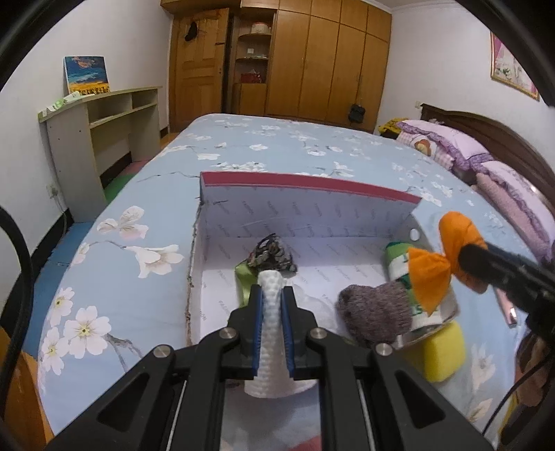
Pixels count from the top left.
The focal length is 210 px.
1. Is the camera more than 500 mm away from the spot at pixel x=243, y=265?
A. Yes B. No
B
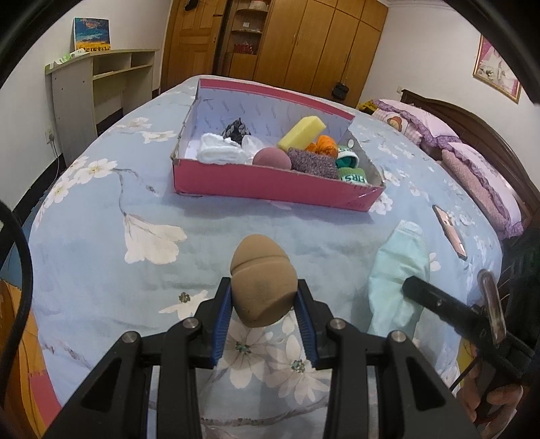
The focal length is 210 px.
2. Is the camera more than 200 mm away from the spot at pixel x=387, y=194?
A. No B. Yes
B
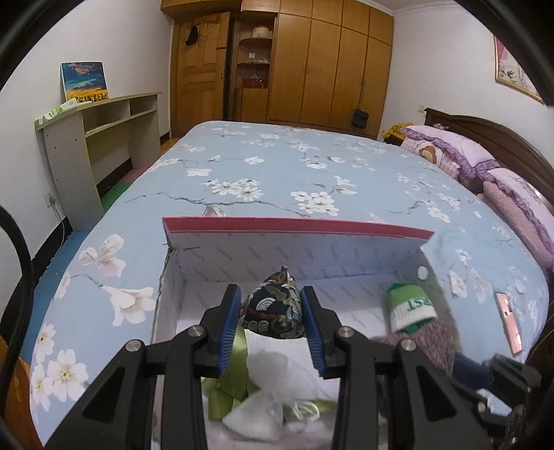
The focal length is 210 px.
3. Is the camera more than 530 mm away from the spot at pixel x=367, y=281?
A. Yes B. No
B
